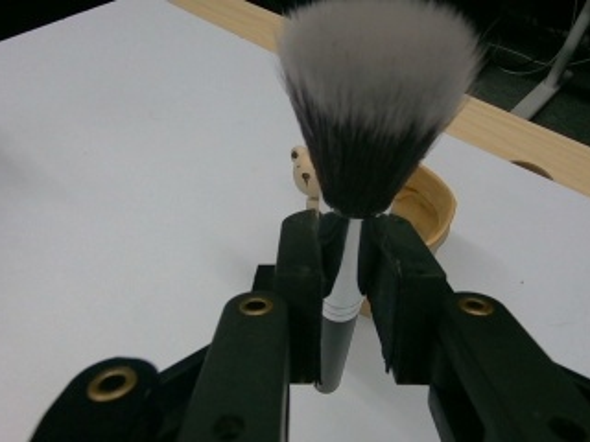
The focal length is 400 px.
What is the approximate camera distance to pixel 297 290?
0.074 m

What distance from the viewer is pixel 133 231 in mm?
299

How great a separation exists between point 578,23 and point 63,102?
58.47 inches

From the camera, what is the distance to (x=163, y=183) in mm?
329

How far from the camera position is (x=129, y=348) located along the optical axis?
0.243m

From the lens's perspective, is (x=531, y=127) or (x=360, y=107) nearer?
(x=360, y=107)

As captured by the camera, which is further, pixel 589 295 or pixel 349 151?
pixel 589 295

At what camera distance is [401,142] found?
6.9 cm

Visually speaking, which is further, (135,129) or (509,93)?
(509,93)

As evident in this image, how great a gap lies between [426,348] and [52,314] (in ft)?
0.847

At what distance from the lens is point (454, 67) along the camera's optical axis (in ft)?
0.214

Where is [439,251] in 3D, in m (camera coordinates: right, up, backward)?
(0.101, -0.021, -0.277)

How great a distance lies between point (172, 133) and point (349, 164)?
0.326m

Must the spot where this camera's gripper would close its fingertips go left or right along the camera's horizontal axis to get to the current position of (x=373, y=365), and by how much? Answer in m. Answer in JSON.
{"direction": "right", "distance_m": 0.033}

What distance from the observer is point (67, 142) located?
0.363m

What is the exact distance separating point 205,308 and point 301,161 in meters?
0.120

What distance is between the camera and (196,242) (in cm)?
29.1

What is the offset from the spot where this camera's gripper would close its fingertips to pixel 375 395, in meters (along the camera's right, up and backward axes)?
(0.032, -0.090, -0.109)

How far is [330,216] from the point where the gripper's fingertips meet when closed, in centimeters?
2.8

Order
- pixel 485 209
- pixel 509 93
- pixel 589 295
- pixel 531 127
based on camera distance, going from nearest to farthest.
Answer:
pixel 589 295
pixel 485 209
pixel 531 127
pixel 509 93

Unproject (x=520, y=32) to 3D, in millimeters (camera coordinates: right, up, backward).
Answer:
(964, 808, -1664)

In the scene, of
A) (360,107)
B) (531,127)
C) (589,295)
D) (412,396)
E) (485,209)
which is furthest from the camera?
(531,127)

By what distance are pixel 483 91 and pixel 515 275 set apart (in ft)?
4.665

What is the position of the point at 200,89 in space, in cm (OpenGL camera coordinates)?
(-9.6, 13.4, -40.9)

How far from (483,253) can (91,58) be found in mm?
450

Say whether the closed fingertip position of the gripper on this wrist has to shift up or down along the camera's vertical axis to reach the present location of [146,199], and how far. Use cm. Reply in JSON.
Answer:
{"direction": "up", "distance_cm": 2.3}

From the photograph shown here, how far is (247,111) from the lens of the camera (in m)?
0.384
